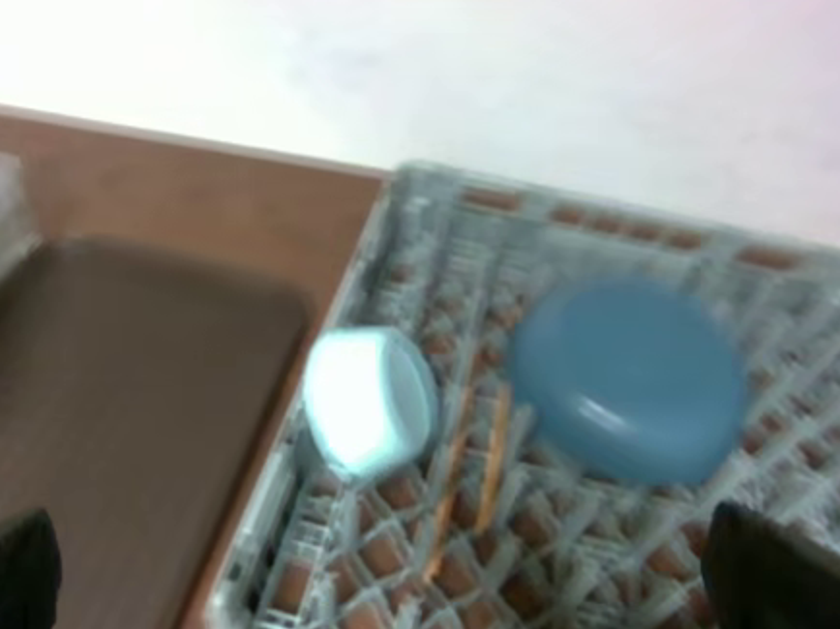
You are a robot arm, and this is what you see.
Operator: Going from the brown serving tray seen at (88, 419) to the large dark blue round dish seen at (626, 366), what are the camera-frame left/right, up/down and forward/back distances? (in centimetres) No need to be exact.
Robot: right by 44 centimetres, up by 5 centimetres, back by 6 centimetres
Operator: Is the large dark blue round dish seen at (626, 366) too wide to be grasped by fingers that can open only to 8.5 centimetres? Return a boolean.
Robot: true
